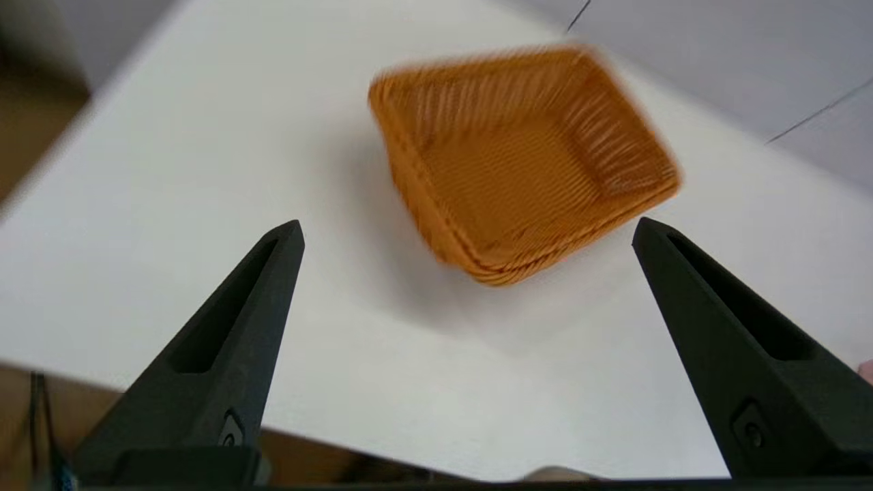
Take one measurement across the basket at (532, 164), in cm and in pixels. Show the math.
Physical size: about 19.1 cm
Opposite edges: (475, 60), (574, 250)
Size in pixels = sqrt((574 - 475)^2 + (250 - 60)^2) = 214 px
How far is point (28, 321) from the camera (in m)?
0.271
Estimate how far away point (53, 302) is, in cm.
27.9
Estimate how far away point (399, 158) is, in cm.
33.6
